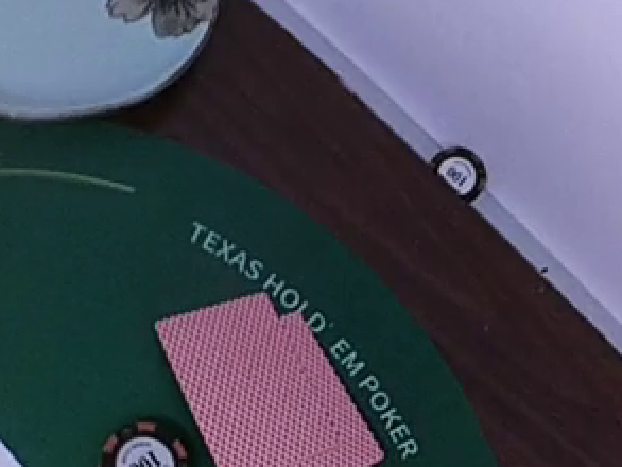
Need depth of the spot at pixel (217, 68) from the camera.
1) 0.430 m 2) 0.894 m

1)

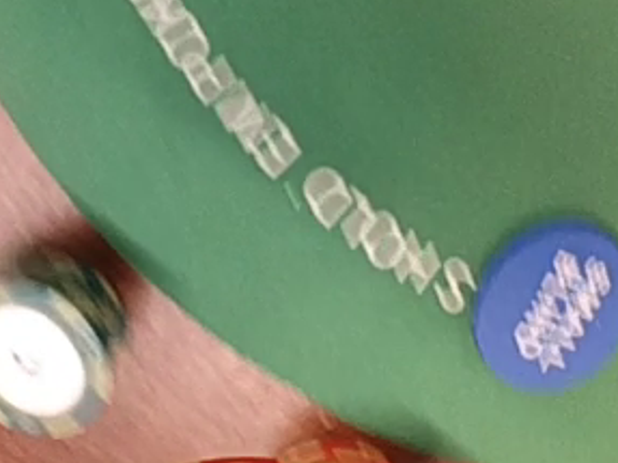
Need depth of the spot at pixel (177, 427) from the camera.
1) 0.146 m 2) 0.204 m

2)

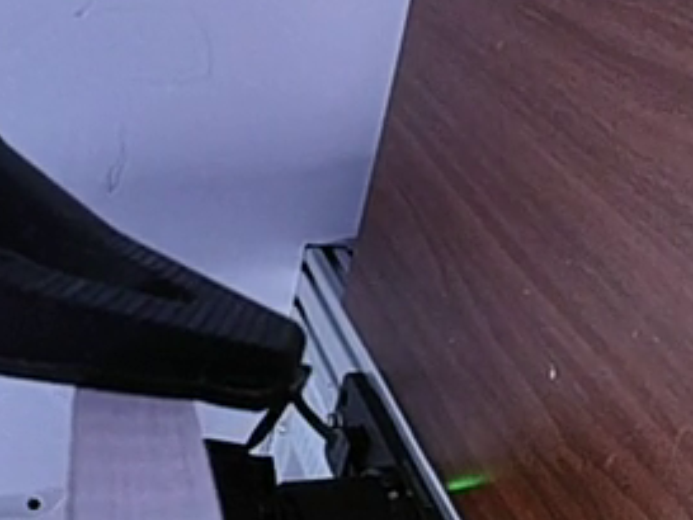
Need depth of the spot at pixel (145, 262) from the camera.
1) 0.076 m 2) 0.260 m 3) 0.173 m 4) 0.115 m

4)

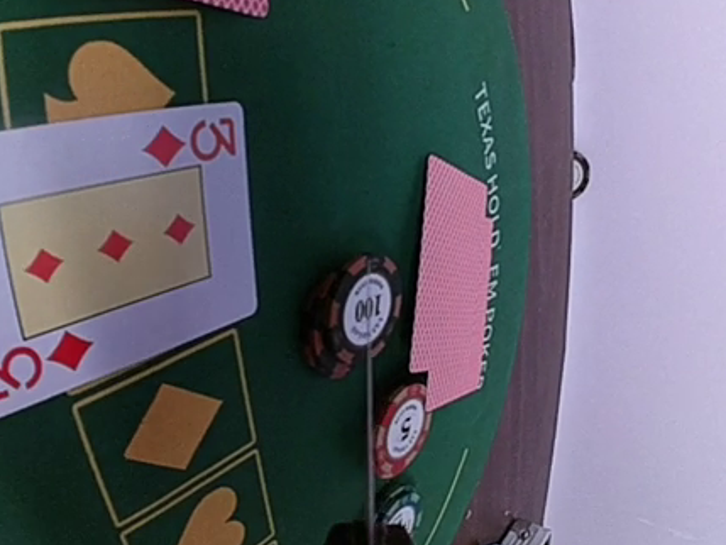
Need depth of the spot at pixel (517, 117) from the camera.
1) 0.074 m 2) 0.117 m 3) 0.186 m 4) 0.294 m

4)

